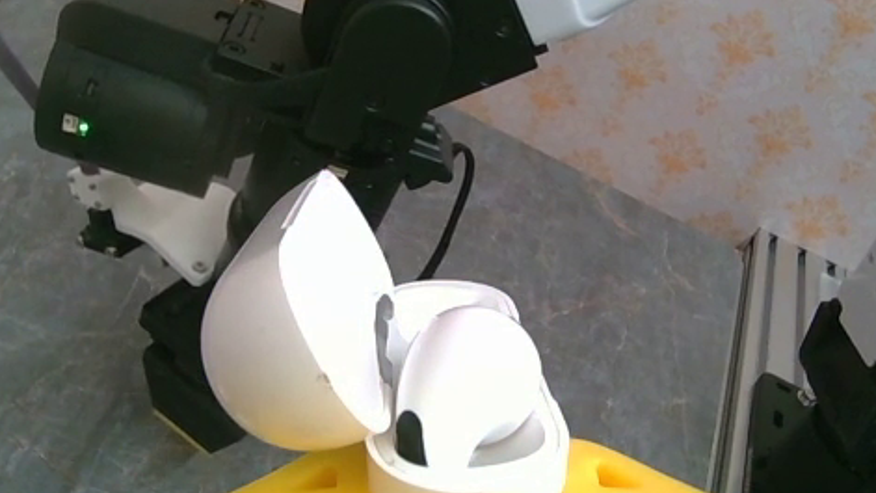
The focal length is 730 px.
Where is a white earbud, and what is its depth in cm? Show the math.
Position in the image: (471, 378)
Edge pixels: (441, 468), (494, 309)
Size in the image = sqrt((494 - 441)^2 + (468 - 309)^2) = 168 px
Actual size ≈ 1.7 cm
Distance = focal length * actual size / size in the image = 730 * 1.7 / 168 = 7.4 cm
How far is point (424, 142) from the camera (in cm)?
26.3
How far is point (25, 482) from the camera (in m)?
0.330
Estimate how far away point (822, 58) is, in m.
0.622
